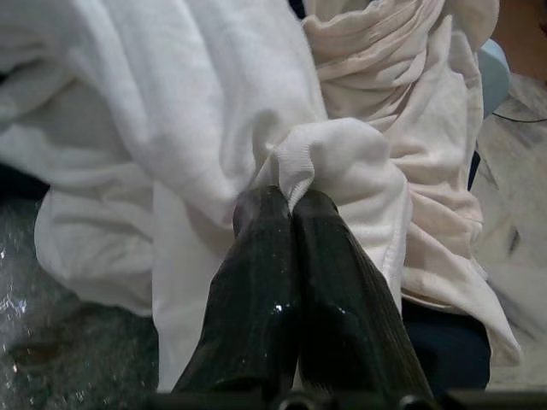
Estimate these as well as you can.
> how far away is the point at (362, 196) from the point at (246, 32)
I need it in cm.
About 6.2 cm apart.
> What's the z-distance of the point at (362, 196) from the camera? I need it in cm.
It's 11.2 cm away.
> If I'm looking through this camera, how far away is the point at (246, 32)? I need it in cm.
The depth is 10.4 cm.
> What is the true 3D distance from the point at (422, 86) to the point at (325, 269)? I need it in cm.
Estimated: 18.1 cm.
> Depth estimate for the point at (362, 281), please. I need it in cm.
The depth is 6.2 cm.
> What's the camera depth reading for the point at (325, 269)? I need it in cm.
6.2 cm, roughly.
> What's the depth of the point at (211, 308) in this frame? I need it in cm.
About 6.0 cm.
